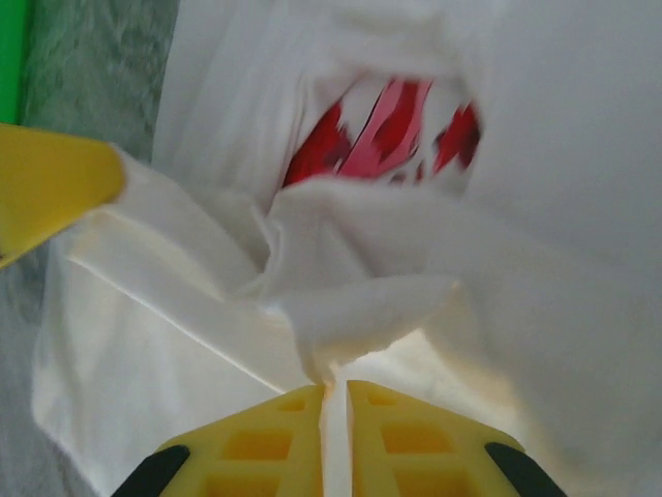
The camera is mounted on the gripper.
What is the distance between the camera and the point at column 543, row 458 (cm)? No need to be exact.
around 9 centimeters
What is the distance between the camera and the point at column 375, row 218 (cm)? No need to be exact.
around 12 centimeters
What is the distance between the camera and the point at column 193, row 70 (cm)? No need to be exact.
around 20 centimeters
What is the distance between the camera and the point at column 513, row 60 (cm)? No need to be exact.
around 11 centimeters
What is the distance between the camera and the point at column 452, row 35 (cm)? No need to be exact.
around 11 centimeters
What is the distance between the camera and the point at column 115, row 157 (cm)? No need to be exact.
around 13 centimeters
